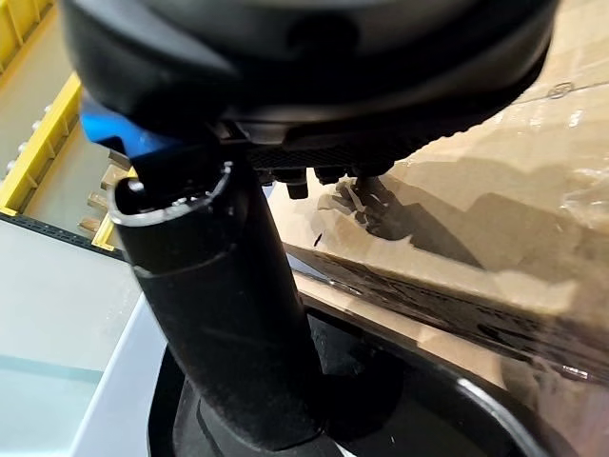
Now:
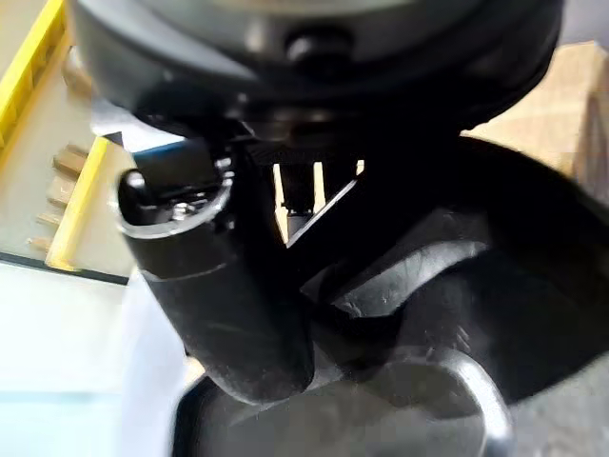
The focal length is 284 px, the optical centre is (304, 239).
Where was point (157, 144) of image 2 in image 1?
moved
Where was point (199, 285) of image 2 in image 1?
on the gripper
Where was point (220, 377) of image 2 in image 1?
on the gripper
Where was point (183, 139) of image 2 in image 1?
moved
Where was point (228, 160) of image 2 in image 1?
moved
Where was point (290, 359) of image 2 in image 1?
on the gripper
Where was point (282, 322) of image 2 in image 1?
on the gripper
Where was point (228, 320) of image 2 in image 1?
on the gripper
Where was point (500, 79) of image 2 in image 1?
on the gripper
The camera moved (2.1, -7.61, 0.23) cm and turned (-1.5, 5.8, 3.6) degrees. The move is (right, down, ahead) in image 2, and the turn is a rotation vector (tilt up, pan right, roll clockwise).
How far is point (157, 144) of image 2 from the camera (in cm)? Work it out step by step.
Same point in image 1: it moved, so can't triangulate
Estimated depth ≈ 5.2 cm
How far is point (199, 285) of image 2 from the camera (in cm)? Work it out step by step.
Same point in image 1: it moves with the camera, so can't triangulate
Estimated depth ≈ 5.6 cm
